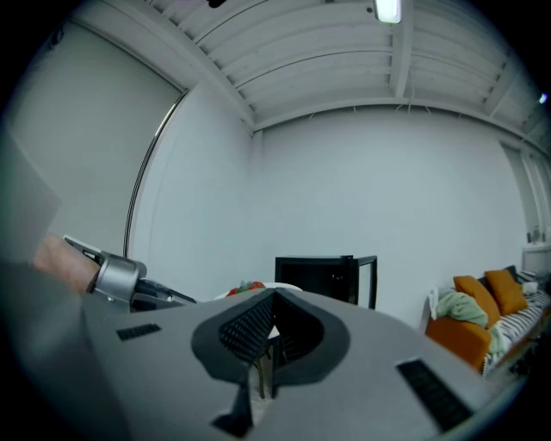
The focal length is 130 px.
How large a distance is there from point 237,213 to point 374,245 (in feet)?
4.450

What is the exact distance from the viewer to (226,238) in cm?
117.6

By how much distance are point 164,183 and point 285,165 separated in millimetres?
1222

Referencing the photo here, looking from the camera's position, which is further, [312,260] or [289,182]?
[289,182]

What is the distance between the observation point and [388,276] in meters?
0.870

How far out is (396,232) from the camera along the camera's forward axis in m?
0.911

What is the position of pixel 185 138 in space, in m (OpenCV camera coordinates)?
(-0.724, -0.658, 0.805)

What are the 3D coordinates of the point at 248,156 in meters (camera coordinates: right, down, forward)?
(-0.377, -0.857, 1.598)

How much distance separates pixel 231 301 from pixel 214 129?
1.516 m

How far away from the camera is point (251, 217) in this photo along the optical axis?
4.839ft

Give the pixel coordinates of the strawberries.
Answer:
[244, 285]

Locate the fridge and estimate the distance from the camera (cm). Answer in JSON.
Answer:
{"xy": [324, 278], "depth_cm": 61.5}

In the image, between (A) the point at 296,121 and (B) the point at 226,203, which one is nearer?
(B) the point at 226,203

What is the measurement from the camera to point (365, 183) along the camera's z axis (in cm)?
109.7

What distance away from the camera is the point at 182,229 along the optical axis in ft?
2.607

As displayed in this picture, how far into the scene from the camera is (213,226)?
3.466ft

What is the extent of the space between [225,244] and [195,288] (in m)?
0.467

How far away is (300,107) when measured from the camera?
136.1cm
